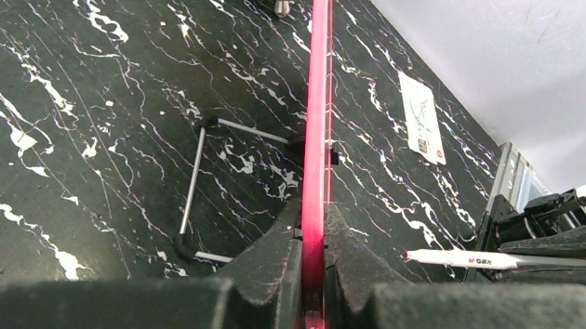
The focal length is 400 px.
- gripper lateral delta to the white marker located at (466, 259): right: 10 centimeters
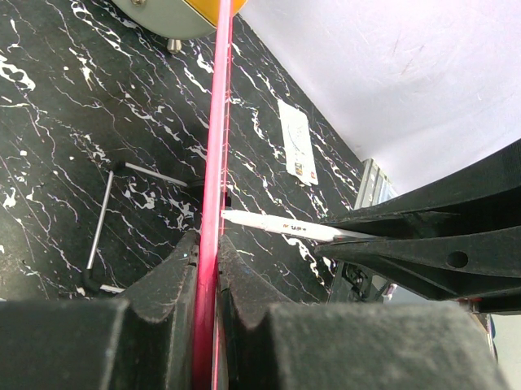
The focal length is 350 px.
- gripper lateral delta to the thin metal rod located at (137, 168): left: 9 centimeters
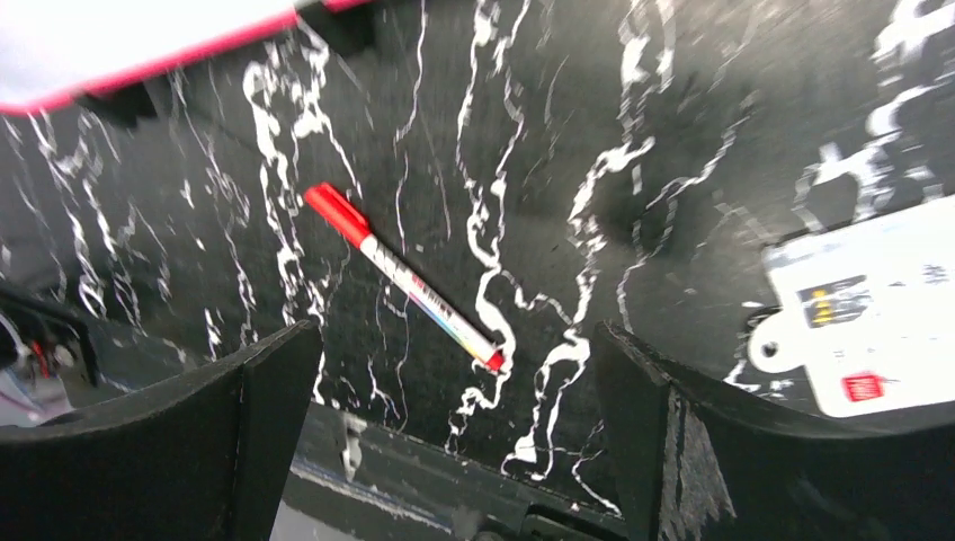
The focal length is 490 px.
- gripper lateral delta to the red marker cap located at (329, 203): left: 7 centimeters
